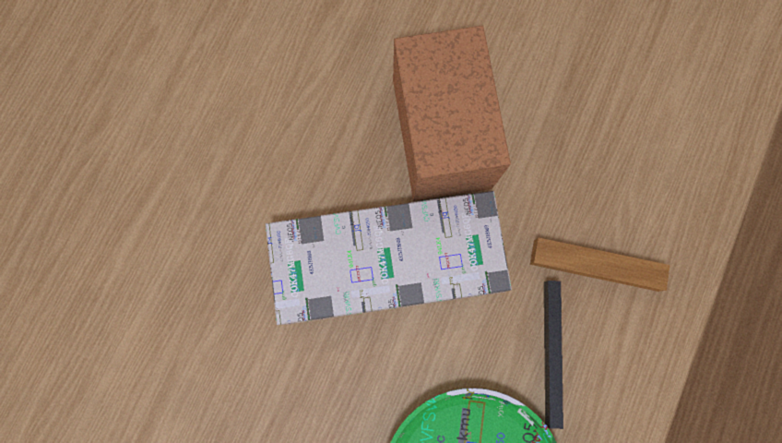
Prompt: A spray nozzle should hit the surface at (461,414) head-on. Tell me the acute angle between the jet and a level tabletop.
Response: 90 degrees

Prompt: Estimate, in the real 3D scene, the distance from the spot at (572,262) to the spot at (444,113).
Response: 13.6 cm

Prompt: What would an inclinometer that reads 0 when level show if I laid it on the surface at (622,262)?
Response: 0 degrees

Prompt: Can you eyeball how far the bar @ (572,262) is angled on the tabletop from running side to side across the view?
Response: 12 degrees

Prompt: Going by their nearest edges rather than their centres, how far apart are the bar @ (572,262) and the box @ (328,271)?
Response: 2.2 cm

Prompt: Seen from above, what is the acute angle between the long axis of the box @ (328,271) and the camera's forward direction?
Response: 79 degrees

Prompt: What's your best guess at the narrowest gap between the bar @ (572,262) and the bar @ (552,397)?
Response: 0.8 cm

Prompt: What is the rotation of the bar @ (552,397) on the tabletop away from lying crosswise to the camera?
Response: 88 degrees

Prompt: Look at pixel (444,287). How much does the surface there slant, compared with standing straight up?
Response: 90 degrees

